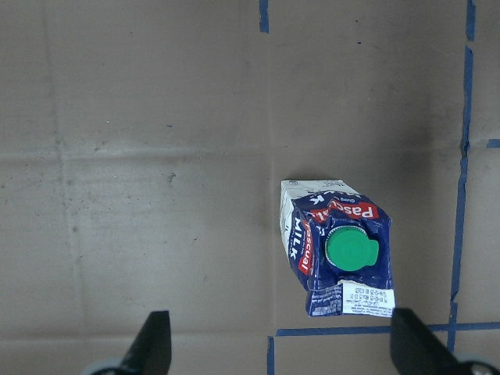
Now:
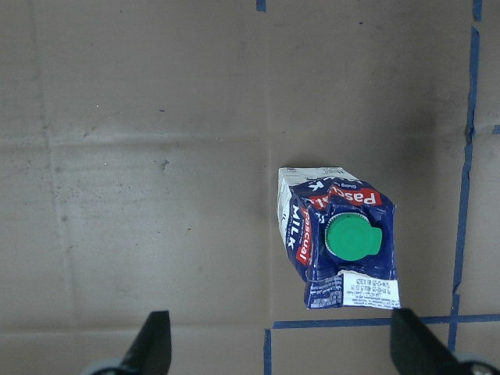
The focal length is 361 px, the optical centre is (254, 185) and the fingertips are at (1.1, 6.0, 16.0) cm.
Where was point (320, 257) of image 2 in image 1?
[321, 267]
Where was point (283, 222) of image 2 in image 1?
[286, 233]
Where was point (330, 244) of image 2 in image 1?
[330, 256]
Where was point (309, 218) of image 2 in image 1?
[310, 230]
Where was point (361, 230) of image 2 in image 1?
[359, 243]
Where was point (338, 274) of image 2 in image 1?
[337, 283]
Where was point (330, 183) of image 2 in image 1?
[330, 197]
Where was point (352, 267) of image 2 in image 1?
[351, 277]
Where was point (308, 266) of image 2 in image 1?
[309, 276]
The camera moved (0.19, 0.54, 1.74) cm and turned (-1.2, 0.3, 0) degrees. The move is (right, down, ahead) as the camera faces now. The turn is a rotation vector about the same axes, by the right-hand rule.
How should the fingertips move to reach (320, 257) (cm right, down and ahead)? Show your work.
In image 1: (321, 267)
Lens distortion: small
Without the rotation = (321, 267) rotated by (1.2, -0.3, 0) degrees = (319, 259)
Shift in y = 259 - 257 = 2 px, too small to triangulate
Depth ≈ 24.9 cm
Right of the camera = (x - centre x) · depth / focal length = (320 - 254) · 24.9 / 361 = 4.6 cm
Down from the camera = (y - centre y) · depth / focal length = (257 - 185) · 24.9 / 361 = 5.0 cm
From the fingertips = (right, down, depth) - fingertips = (4.6, 5.0, 24.9) - (1.1, 6.0, 16.0) = (3.5, -1.0, 8.9) cm
Is that point where the fingertips would close? no
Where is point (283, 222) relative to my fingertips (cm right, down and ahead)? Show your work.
In image 1: (286, 233)
Lens distortion: small
Without the rotation = (286, 233) rotated by (1.2, -0.3, 0) degrees = (284, 225)
Shift in y = 225 - 222 = 3 px, too small to triangulate
Depth ≈ 33.8 cm
Right of the camera = (x - centre x) · depth / focal length = (283 - 254) · 33.8 / 361 = 2.7 cm
Down from the camera = (y - centre y) · depth / focal length = (222 - 185) · 33.8 / 361 = 3.5 cm
From the fingertips = (right, down, depth) - fingertips = (2.7, 3.5, 33.8) - (1.1, 6.0, 16.0) = (1.6, -2.5, 17.8) cm
Is that point where the fingertips would close? no
